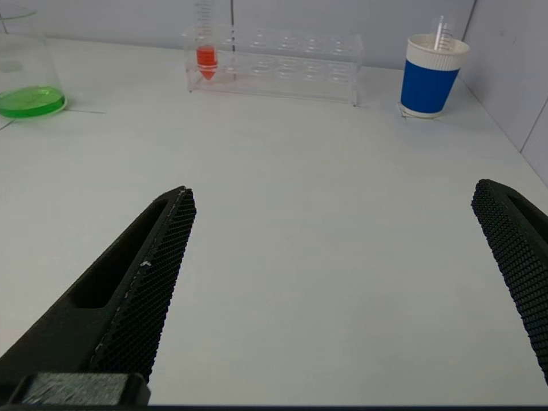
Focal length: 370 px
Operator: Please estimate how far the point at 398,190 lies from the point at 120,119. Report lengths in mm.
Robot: 330 millimeters
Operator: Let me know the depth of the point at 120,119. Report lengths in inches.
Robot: 17.9 inches
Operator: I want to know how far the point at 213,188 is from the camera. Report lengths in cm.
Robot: 35.6 centimeters
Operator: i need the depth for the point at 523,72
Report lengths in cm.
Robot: 43.8 centimeters
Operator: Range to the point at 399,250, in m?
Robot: 0.297 meters
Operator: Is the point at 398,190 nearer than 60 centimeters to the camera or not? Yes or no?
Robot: Yes
